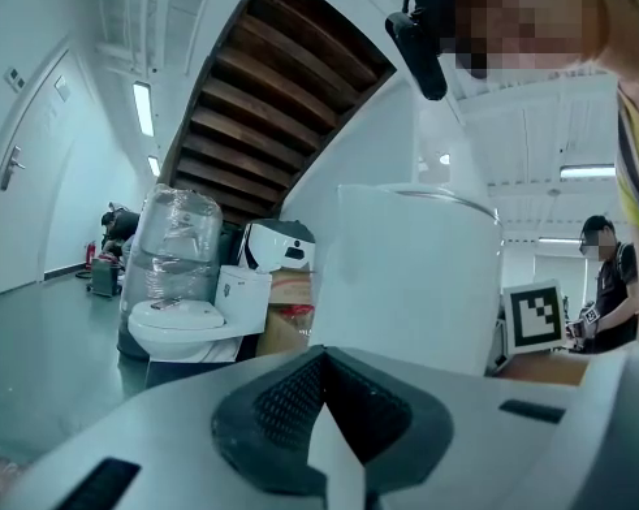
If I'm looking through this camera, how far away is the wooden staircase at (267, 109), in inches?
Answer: 57.3 in
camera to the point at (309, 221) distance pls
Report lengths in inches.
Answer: 79.2 in
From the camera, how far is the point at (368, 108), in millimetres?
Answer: 1594 mm
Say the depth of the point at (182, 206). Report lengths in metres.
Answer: 1.074 m
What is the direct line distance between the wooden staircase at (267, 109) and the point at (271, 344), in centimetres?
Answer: 183.0 cm
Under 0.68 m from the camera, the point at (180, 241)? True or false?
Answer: false
